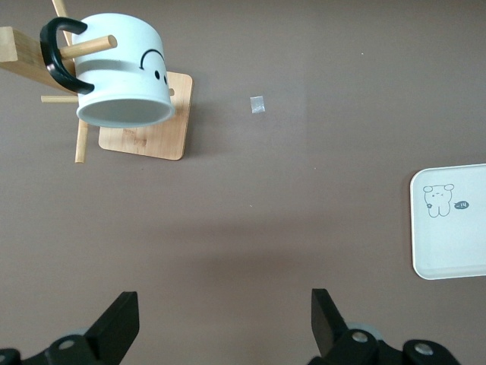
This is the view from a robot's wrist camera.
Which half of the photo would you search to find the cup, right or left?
left
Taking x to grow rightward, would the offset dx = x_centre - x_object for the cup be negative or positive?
positive
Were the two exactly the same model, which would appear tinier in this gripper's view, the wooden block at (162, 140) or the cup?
the wooden block
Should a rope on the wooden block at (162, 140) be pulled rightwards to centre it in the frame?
yes
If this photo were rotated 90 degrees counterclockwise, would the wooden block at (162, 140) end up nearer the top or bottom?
bottom
